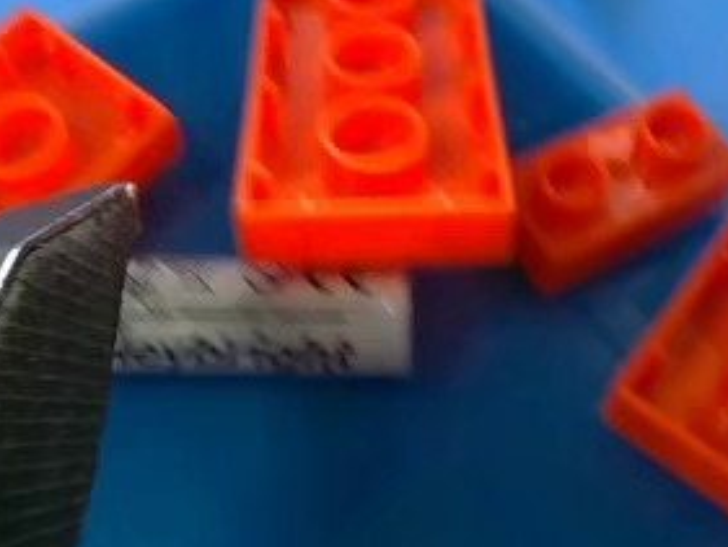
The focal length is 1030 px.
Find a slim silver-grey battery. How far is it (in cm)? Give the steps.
Position in the image: (198, 314)
Edges: (262, 268), (262, 374)
Size in pixels = 374 - 268 = 106 px
Real size ~ 1.3 cm
Distance from the camera = focal length * real size / size in pixels = 1030 * 1.3 / 106 = 12.6 cm
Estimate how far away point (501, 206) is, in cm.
11.8
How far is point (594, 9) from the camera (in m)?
0.141
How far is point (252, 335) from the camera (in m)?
0.121
